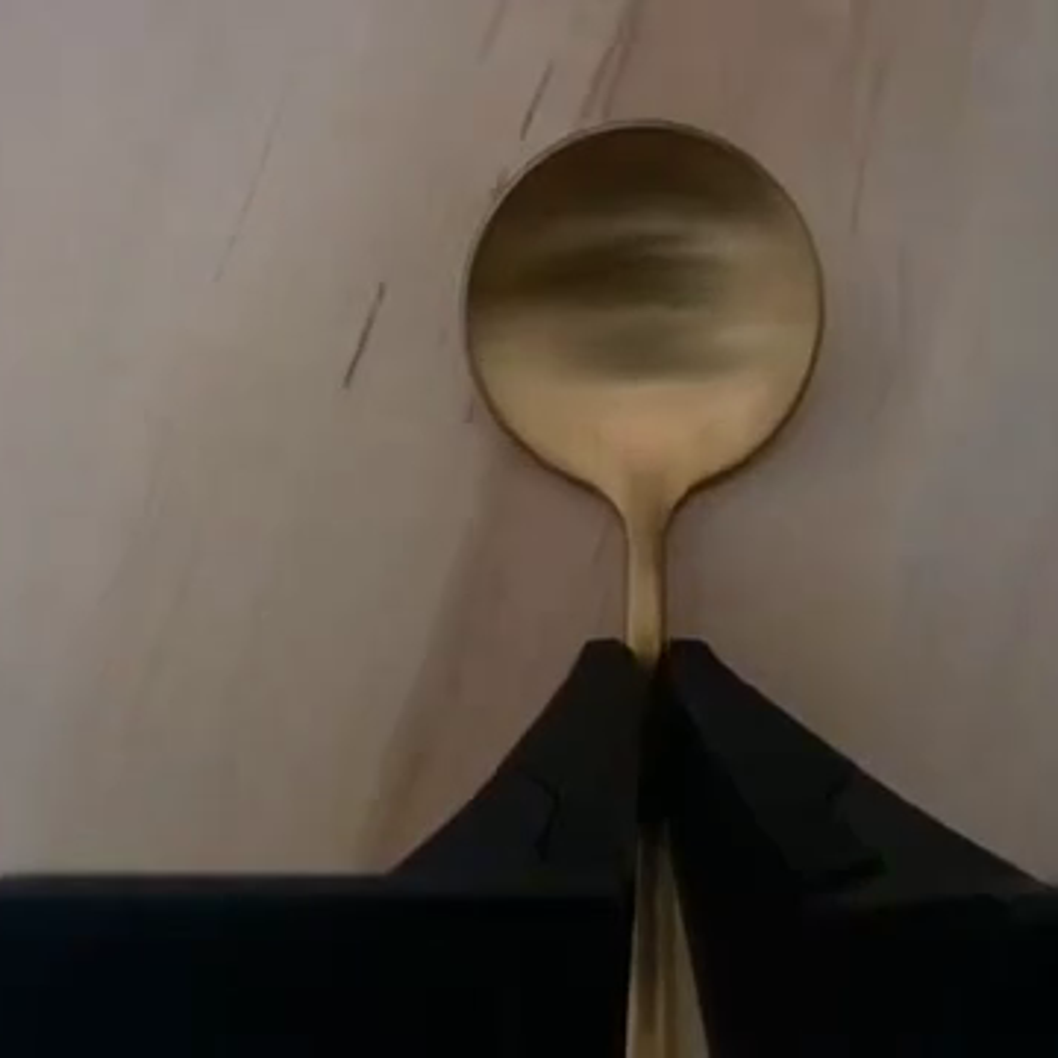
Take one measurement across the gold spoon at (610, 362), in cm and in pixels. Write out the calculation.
Real size ≈ 3.5 cm
Opposite edges: (469, 285), (763, 446)
Size in pixels = sqrt((763 - 469)^2 + (446 - 285)^2) = 335 px
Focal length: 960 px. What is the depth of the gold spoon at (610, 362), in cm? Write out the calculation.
Depth = focal length * real size / size in pixels = 960 * 3.5 / 335 = 10.0 cm
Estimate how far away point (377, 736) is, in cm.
10.4
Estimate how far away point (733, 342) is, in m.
0.10
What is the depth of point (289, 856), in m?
0.10
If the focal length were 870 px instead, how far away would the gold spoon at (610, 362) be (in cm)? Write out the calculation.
Depth = focal length * real size / size in pixels = 870 * 3.5 / 335 = 9.1 cm
